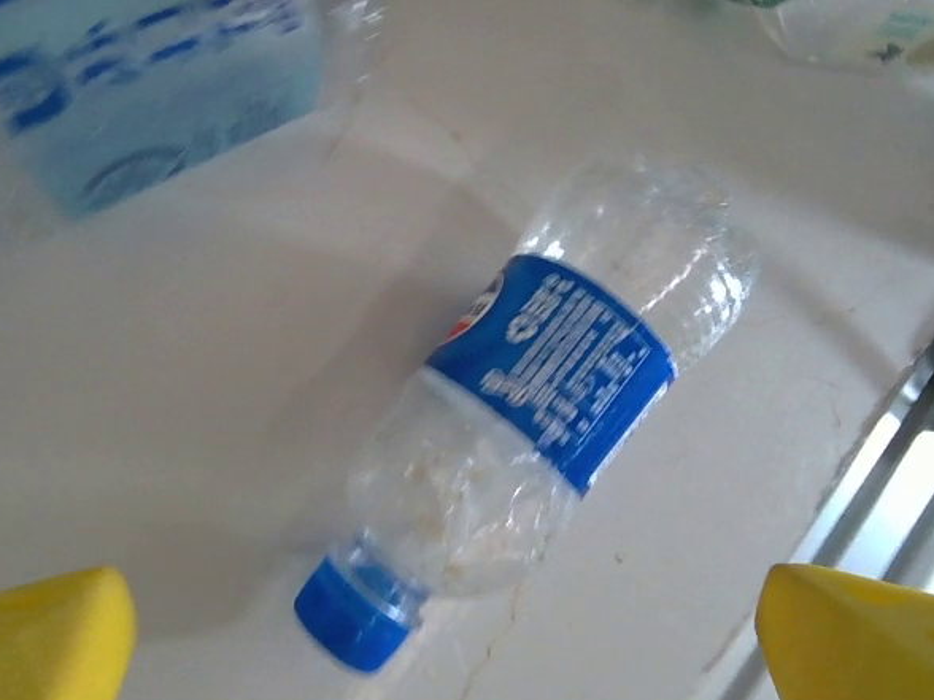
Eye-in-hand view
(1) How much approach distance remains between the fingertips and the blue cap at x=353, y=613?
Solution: 4.2cm in the pointing direction.
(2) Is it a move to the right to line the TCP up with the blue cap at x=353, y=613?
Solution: nope
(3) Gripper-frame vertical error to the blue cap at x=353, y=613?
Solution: It's 4.8cm down in the gripper's frame.
